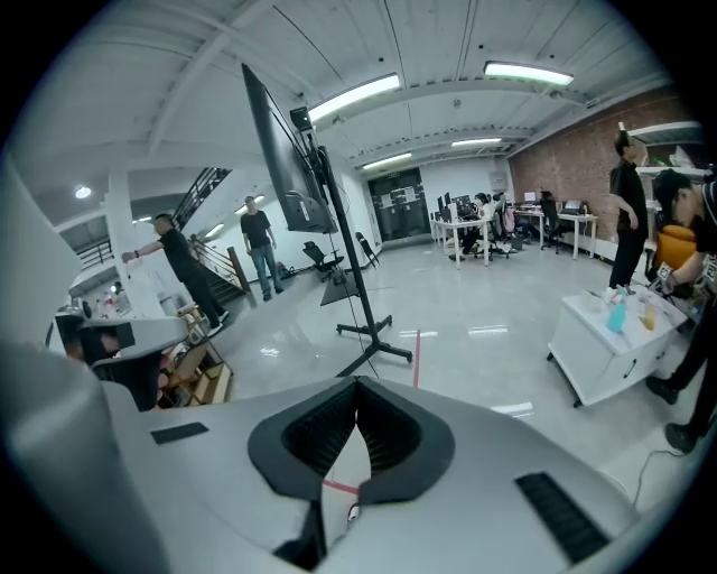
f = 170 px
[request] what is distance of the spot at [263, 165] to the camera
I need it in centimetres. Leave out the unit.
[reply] 244.8
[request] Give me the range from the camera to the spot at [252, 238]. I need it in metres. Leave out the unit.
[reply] 2.652
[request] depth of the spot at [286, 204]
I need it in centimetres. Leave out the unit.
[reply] 42.1
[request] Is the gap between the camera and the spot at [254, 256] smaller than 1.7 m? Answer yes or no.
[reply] No
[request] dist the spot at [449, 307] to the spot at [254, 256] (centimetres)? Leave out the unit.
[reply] 313.6
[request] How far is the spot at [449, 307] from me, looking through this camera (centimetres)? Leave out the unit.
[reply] 170.0
